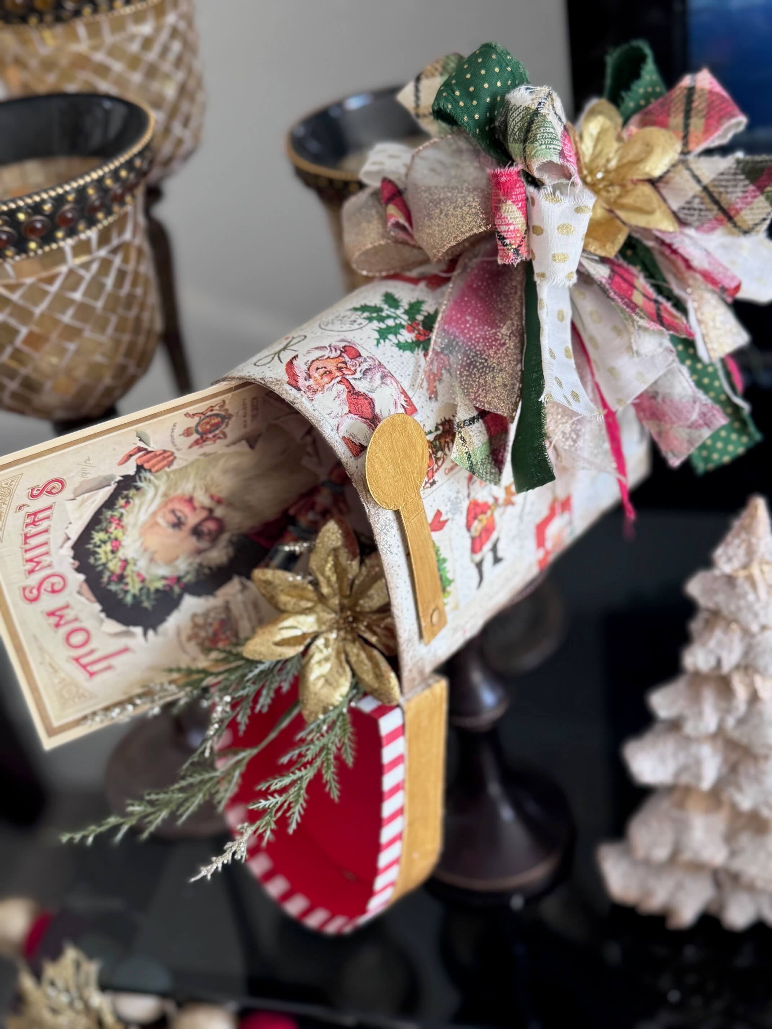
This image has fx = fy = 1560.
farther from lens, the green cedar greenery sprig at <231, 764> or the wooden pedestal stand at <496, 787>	The wooden pedestal stand.
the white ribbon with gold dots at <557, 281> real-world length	83 millimeters.
